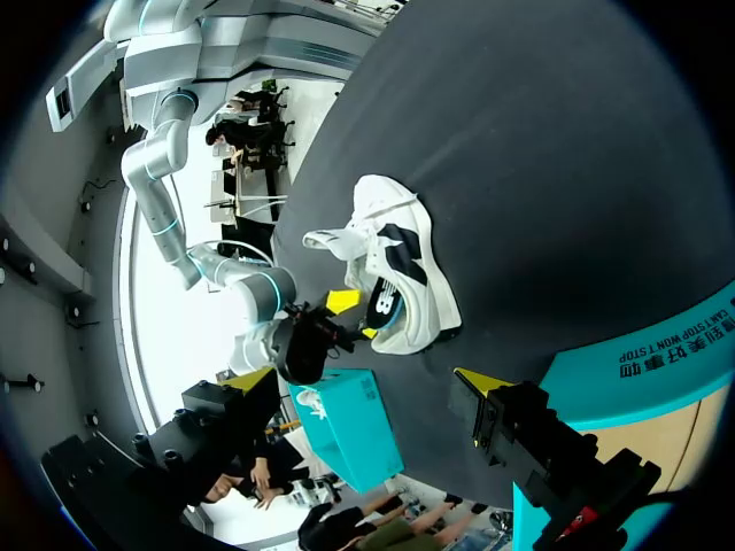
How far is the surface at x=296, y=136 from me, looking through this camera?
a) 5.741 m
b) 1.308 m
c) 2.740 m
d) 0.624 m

c

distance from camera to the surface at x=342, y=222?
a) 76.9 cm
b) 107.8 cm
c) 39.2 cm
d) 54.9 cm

d

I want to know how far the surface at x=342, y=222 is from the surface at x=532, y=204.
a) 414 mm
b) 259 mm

a

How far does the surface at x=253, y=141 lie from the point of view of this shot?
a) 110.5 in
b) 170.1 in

a

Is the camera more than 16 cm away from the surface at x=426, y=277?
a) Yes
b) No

a

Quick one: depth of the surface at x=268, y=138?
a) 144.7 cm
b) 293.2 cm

b

